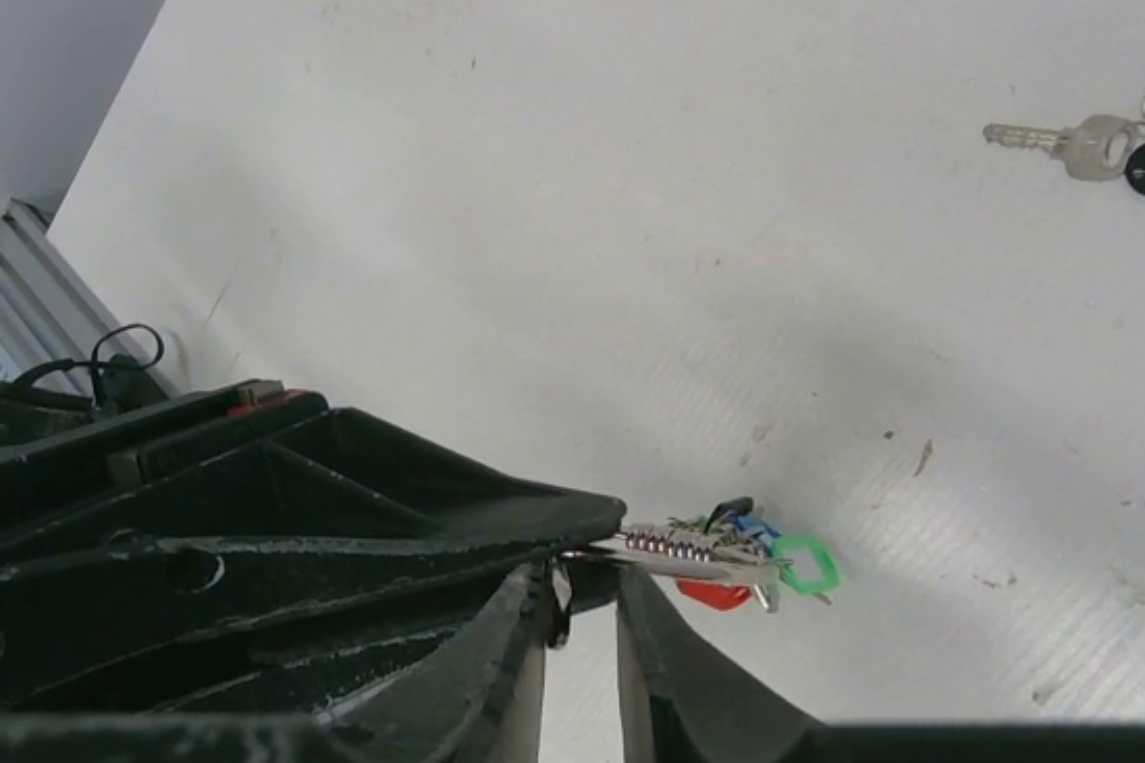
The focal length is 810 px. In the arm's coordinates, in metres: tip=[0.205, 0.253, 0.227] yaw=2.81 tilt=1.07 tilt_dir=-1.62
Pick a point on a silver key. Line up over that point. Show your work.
Silver key: pixel (1096, 150)
Going straight down, the gripper lands at: (813, 579)
Offset right in the image ≈ 0.111 m
Offset up in the image ≈ 0.162 m
Image right, in the arm's axes = (cos(yaw), sin(yaw)) = (cos(2.81), sin(2.81)) = (-0.946, 0.326)
Image up, in the arm's axes = (-sin(yaw), cos(yaw)) = (-0.326, -0.946)
Move = offset right × image right + offset up × image up = 0.111 × (-0.946, 0.326) + 0.162 × (-0.326, -0.946) = (-0.158, -0.117) m
New position = tip + move = (0.205, 0.253) + (-0.158, -0.117) = (0.047, 0.136) m
Distance to move = √((-0.158)² + (-0.117)²) = 0.197 m
Lined up before the move (within 0.02 m)? 0.197 ≥ 0.02, so no
